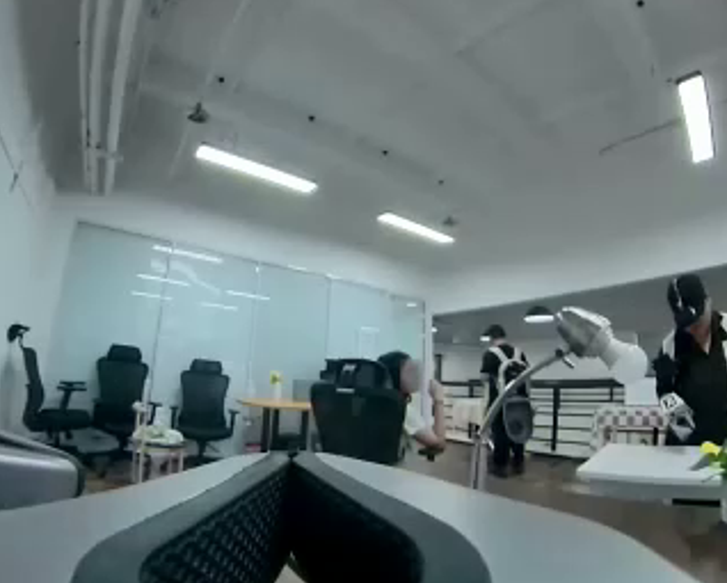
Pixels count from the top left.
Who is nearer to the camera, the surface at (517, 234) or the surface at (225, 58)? The surface at (225, 58)
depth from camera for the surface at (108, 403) About 2.43 metres
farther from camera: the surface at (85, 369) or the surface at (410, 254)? The surface at (410, 254)
